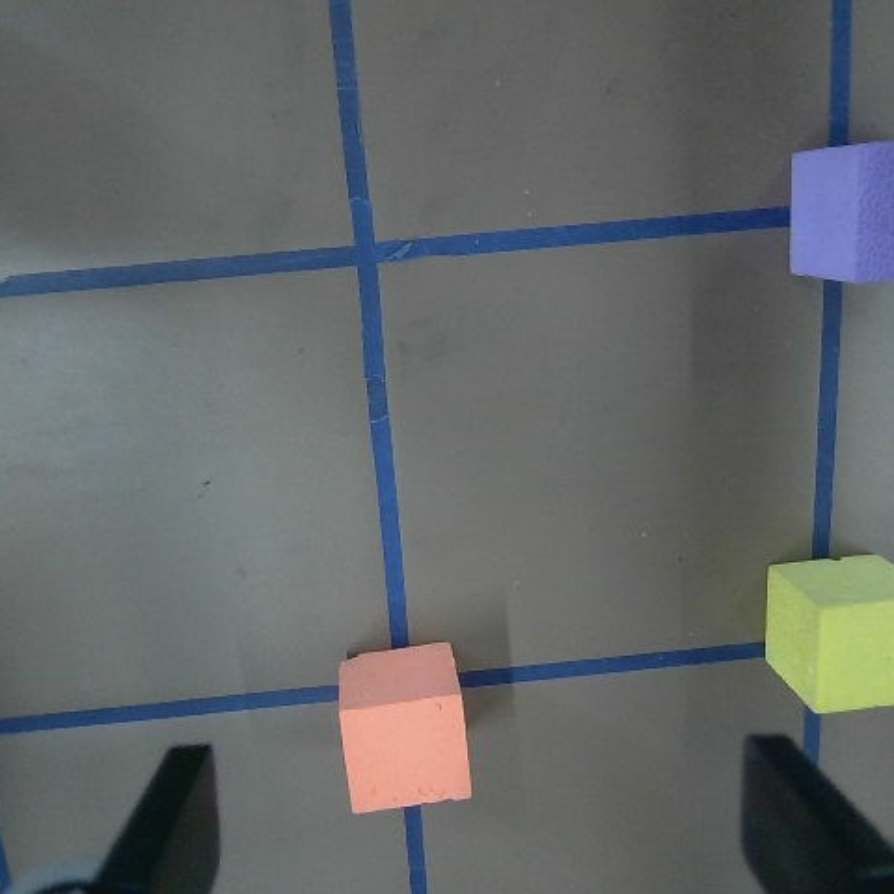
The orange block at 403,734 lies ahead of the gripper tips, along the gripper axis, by 25.8 cm.
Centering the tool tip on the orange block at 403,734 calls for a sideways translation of 1.6 cm left.
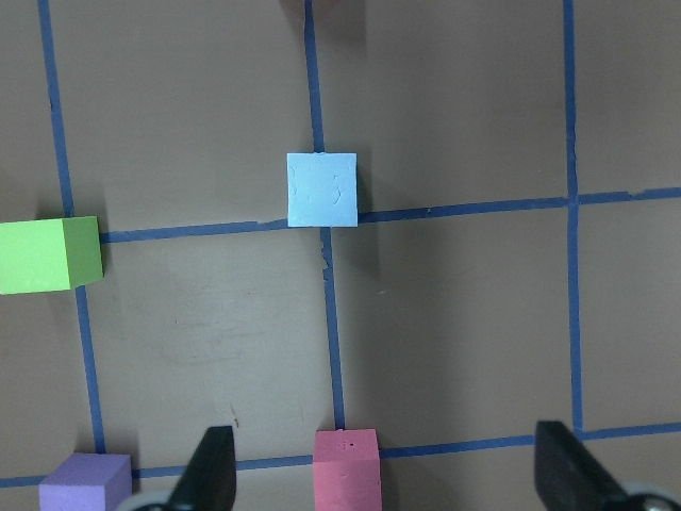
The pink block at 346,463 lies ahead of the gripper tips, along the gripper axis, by 26.1 cm.
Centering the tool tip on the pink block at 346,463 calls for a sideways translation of 1.2 cm left.
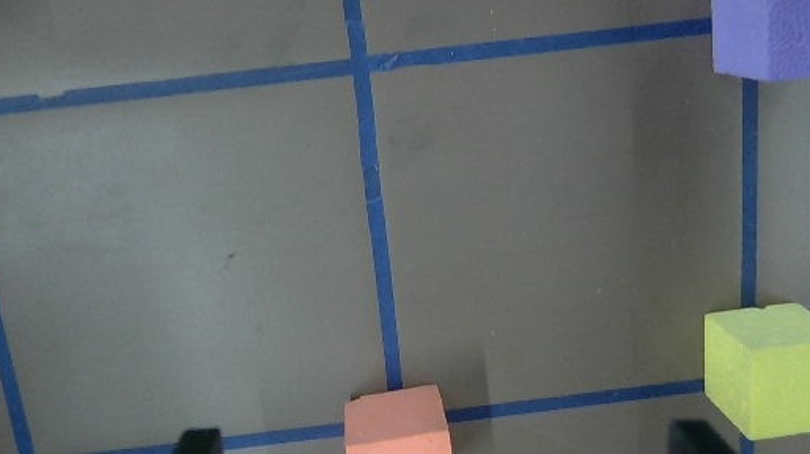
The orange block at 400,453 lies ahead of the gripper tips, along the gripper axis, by 25.3 cm.
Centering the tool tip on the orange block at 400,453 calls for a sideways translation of 0.5 cm left.
